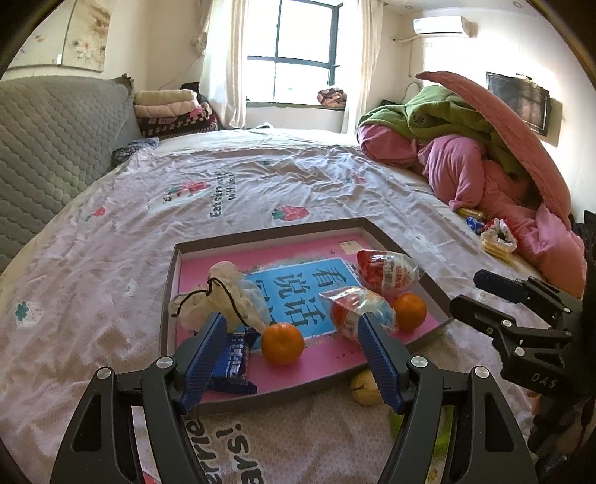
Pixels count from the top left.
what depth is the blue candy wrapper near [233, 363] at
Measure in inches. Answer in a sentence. Seen from the camera, the blue candy wrapper near [233, 363] lies at a depth of 6.5 in.
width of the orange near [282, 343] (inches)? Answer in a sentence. The real-world width of the orange near [282, 343] is close to 1.5 in.
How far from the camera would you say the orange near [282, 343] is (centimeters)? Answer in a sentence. In this image, the depth of the orange near [282, 343] is roughly 18.3 cm.
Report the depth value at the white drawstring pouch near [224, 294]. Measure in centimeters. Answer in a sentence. From the lens, the white drawstring pouch near [224, 294] is about 18.6 cm away.
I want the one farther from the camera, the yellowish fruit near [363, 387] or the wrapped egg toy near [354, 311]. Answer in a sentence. Between the yellowish fruit near [363, 387] and the wrapped egg toy near [354, 311], the more distant from the lens is the wrapped egg toy.
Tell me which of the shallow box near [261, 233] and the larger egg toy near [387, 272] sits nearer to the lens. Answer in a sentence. From the camera's viewpoint, the closer of the shallow box near [261, 233] and the larger egg toy near [387, 272] is the larger egg toy.
